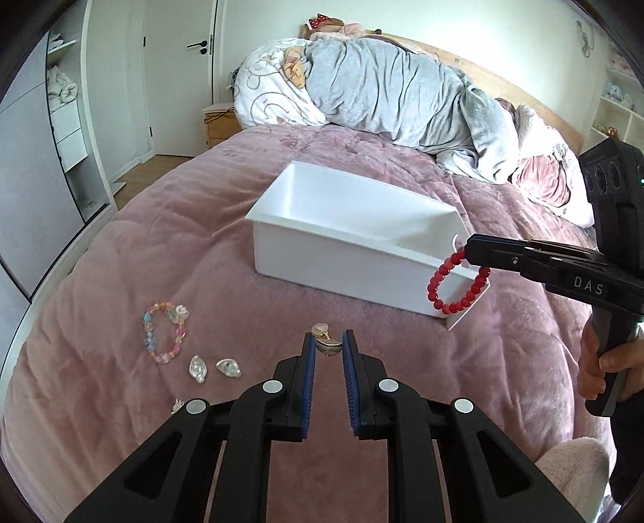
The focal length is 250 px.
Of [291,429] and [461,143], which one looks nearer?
[291,429]

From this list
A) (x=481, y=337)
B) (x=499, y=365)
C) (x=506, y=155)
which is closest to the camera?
(x=499, y=365)

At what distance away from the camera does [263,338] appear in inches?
10.46

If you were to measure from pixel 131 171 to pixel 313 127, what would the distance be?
188.0 centimetres

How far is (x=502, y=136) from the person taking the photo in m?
0.555

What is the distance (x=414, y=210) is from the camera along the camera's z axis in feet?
1.251

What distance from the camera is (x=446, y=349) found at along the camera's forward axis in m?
0.289

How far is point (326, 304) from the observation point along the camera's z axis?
31.0cm

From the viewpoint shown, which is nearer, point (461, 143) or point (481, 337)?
point (481, 337)

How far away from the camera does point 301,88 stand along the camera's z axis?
2.100 feet

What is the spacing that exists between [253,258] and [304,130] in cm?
61.8

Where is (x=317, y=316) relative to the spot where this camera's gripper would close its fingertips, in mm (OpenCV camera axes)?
(-9, 12, 163)

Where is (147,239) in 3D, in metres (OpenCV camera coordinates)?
(-0.262, -0.056, 0.295)

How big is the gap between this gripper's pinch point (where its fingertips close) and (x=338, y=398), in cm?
13.9

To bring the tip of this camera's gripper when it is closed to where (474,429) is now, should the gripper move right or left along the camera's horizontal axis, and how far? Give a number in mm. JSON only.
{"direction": "right", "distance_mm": 45}

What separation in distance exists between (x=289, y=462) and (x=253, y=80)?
98.4 cm

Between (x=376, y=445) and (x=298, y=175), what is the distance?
384 millimetres

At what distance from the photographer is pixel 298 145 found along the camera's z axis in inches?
25.17

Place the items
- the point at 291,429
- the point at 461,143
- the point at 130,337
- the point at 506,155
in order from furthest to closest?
1. the point at 461,143
2. the point at 506,155
3. the point at 130,337
4. the point at 291,429

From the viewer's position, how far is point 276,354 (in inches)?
10.12

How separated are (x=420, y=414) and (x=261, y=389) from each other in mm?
52

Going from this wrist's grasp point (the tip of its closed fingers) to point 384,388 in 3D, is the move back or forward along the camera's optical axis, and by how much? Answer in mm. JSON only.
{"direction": "back", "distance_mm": 54}

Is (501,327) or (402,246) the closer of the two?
(501,327)

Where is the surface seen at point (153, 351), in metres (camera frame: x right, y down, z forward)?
(-0.196, 0.085, 0.226)

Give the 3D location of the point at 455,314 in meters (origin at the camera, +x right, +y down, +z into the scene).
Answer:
(0.180, 0.051, 0.306)

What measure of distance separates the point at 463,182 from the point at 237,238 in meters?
0.698

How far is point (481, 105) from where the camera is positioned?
0.558 m
